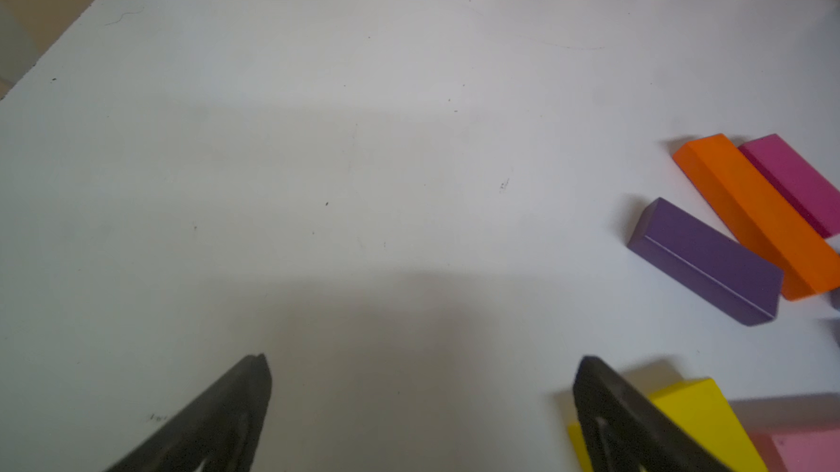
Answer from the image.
Prompt: Give the sideways, vertical and forward/back distances from the fingertips to the orange bar seen at column 760, row 216.
Response: 17.7 centimeters right, 0.3 centimeters up and 8.0 centimeters forward

Prompt: What translation, sideways and vertical only, points the jaws at the small yellow block seen at column 690, row 402?
Response: 10.3 centimeters right and 3.4 centimeters down

Prompt: how much further does the gripper need to advance to be level with the small yellow block seen at column 690, row 402
Response: Roughly 1.2 centimeters

Prompt: By how much, and which way, is the pink block seen at column 791, row 171 off to the side of the gripper?
Response: 21.0 centimeters right

